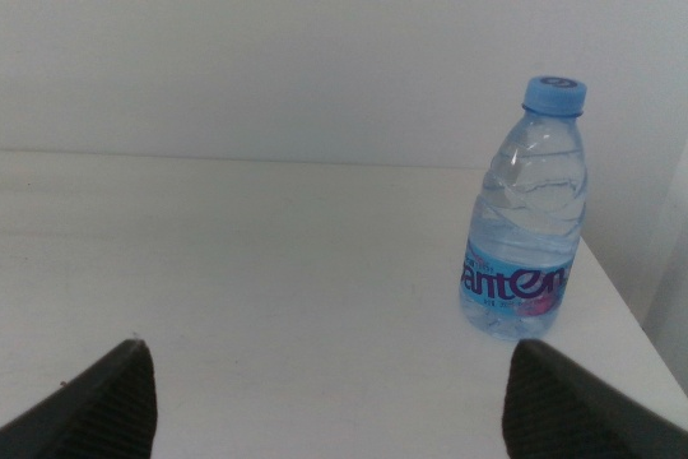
(1) Determine the axial distance between the fingertips and the bottle. Use metres. Reply in plain English.
Solution: Looking down the gripper's axis, the fingertips are behind the bottle by 0.230 m.
(2) Where does the bottle sit, left or right, with respect to the gripper? Reply in plain English.
Solution: The bottle is positioned to the gripper's right.
